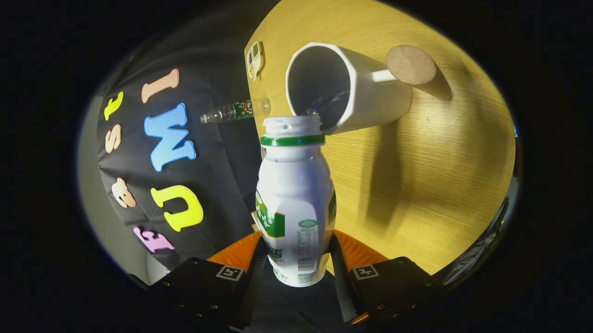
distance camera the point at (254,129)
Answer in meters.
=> 0.734 m
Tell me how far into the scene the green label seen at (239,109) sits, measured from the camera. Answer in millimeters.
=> 385 mm
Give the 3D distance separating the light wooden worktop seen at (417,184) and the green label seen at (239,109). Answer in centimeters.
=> 46.4 cm
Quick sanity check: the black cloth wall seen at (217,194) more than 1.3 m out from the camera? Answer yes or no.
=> no
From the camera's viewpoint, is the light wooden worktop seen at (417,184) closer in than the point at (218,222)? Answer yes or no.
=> yes
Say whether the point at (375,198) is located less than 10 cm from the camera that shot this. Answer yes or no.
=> no
